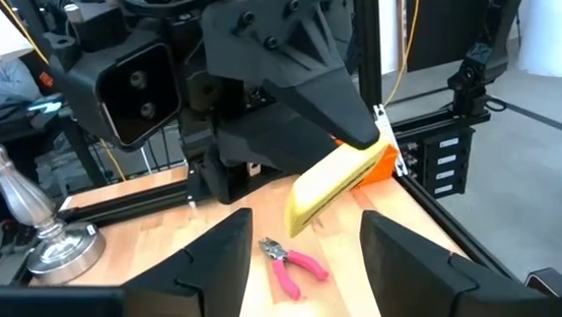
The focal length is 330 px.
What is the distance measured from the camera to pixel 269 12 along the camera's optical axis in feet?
0.464

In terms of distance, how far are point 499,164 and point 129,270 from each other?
2.191 meters

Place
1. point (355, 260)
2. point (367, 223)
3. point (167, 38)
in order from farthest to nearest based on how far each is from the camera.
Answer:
1. point (355, 260)
2. point (167, 38)
3. point (367, 223)

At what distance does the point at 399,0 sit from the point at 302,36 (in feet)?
12.205

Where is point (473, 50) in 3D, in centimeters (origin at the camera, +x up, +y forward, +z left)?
(23.3, 71.7, -41.5)

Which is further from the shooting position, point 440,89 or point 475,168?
point 440,89

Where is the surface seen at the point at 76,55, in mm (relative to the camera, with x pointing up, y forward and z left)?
(45, 142, 90)

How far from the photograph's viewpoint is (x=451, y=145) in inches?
30.53

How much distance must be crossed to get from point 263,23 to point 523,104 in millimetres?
3198

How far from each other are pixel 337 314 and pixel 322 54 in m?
0.382

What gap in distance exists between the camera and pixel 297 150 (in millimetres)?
172

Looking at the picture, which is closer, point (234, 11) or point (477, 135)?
point (234, 11)

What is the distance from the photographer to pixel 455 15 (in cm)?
339.8

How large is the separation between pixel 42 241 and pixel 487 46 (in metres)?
0.964

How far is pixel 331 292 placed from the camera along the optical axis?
46.2 cm

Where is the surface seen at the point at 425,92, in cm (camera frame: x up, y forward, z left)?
(62.4, 316.8, -138.0)

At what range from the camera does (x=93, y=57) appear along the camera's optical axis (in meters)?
0.142

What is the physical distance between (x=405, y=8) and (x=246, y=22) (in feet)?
12.419

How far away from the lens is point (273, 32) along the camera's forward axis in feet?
0.482

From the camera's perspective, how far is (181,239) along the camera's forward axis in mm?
621

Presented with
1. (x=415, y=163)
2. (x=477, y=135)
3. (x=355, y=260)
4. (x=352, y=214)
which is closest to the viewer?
(x=355, y=260)

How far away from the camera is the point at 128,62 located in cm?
14.4

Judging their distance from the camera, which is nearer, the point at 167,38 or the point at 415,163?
the point at 167,38
